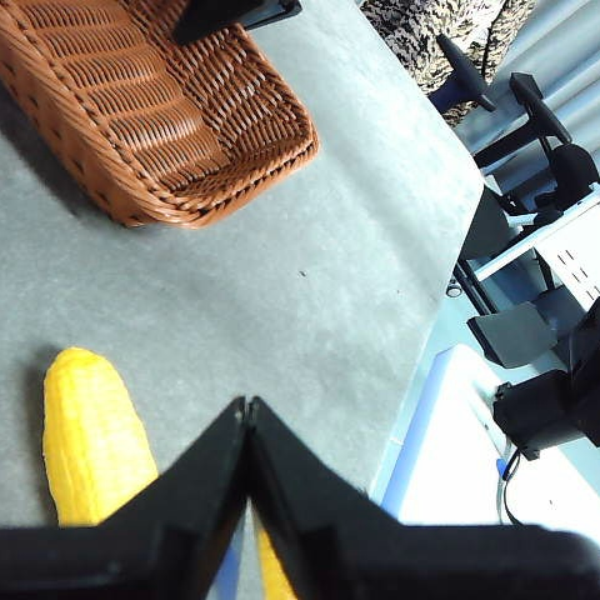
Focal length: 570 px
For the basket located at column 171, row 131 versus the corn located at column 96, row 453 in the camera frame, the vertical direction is up.
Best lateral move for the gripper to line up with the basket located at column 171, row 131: left.
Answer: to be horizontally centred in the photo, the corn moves right.
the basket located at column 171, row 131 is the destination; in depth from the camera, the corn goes farther
